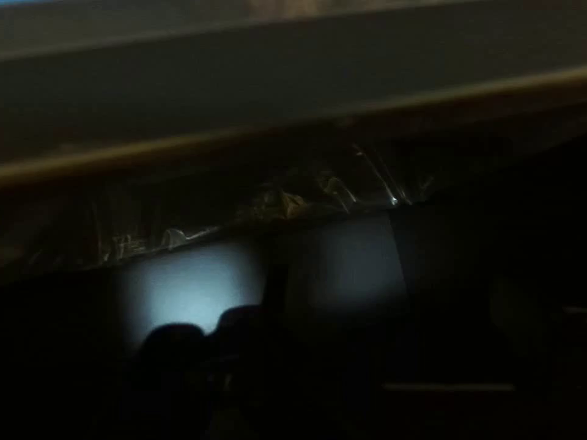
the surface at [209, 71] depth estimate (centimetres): 7.0
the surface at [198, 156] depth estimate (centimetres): 7.7
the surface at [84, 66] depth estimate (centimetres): 6.8
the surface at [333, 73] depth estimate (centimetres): 7.4
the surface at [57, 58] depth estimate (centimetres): 6.7
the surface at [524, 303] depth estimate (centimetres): 13.9
